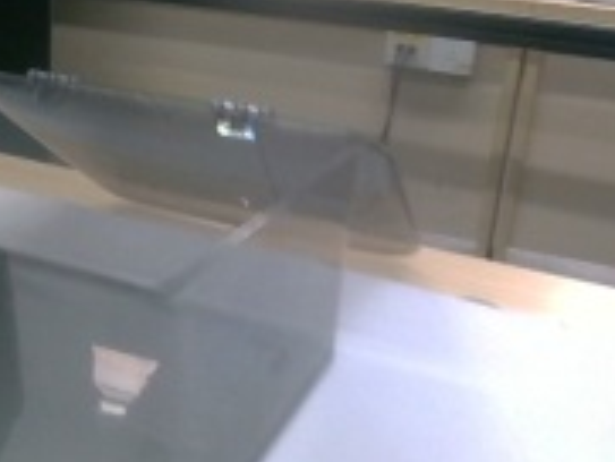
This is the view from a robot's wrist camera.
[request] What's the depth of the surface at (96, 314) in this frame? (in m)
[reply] It's 0.175 m away.
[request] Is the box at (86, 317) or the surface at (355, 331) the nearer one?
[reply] the box at (86, 317)
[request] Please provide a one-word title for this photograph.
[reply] Container
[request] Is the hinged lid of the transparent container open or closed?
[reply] It is open.
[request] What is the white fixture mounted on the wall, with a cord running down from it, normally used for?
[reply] It is normally used to supply electrical power to devices that are plugged into it.
